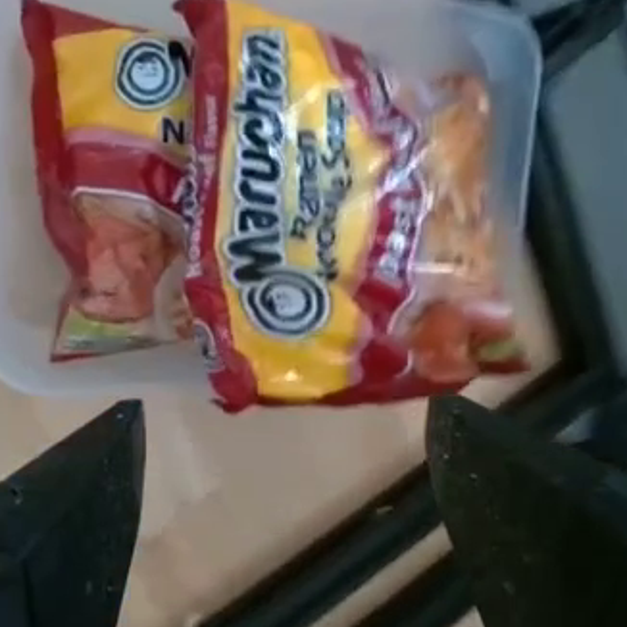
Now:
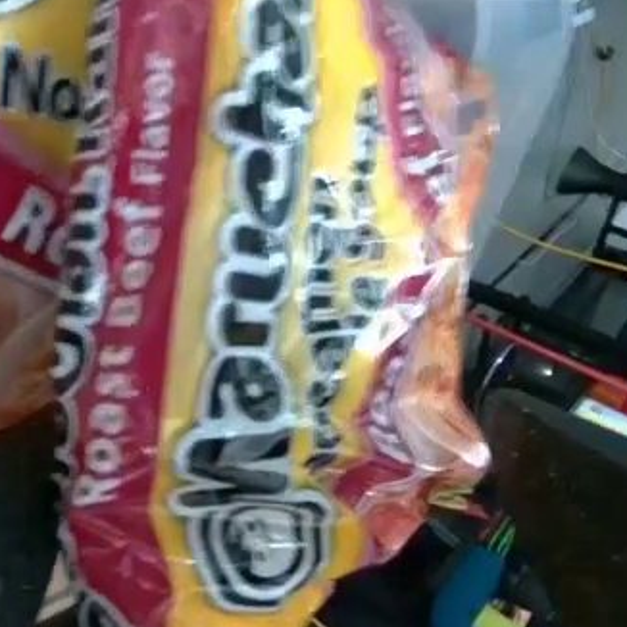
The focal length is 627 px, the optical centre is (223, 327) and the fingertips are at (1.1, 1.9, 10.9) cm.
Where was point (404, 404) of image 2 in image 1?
[423, 270]
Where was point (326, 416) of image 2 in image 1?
[328, 252]
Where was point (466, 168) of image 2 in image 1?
[439, 128]
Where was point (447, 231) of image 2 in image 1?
[433, 161]
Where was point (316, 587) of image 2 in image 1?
[329, 339]
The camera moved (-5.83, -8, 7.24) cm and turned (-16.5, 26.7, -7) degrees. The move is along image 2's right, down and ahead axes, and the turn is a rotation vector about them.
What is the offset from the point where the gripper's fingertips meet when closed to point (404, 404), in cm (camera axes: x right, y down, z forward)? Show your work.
In image 1: (423, 270)
Lens distortion: small
Corrected for the turn = (423, 270) rotated by (16.5, -26.7, 7) degrees = (143, 89)
Disparity in y = 89 - 404 = -315 px
Pixels from centre = 89 - 327 = -238 px
Depth = (focal length · move down - pixels from centre · move ahead) / disparity = (627 · (-8) - (-238) · 7.24) / (-315) = (-5016 - (-1723.12)) / (-315) = -3292.88 / (-315) = 10.5 cm
Right of the camera = (x - centre x) · depth / focal length = (404 - 223) · 10.5 / 627 = 3.0 cm
Down from the camera = (y - centre y) · depth / focal length = (404 - 327) · 10.5 / 627 = 1.3 cm
Offset = (right, down, depth) - fingertips = (3.0, 1.3, 10.5) - (1.1, 1.9, 10.9) = (1.9, -0.6, -0.4) cm
Is that point where the fingertips would close? maybe
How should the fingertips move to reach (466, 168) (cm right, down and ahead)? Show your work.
In image 1: (439, 128)
Lens distortion: small
Corrected for the turn = (439, 128) rotated by (16.5, -26.7, 7) degrees = (182, -66)
Disparity in x = 182 - 466 = -284 px
Pixels from centre = 182 - 223 = -41 px
Depth = (focal length · move right - pixels from centre · move ahead) / disparity = (627 · (-5.83) - (-41) · 7.24) / (-284) = (-3655.41 - (-296.84)) / (-284) = -3358.57 / (-284) = 11.8 cm
Right of the camera = (x - centre x) · depth / focal length = (466 - 223) · 11.8 / 627 = 4.6 cm
Down from the camera = (y - centre y) · depth / focal length = (168 - 327) · 11.8 / 627 = -3.0 cm
Offset = (right, down, depth) - fingertips = (4.6, -3.0, 11.8) - (1.1, 1.9, 10.9) = (3.5, -4.9, 0.9) cm
Is that point where the fingertips would close? no
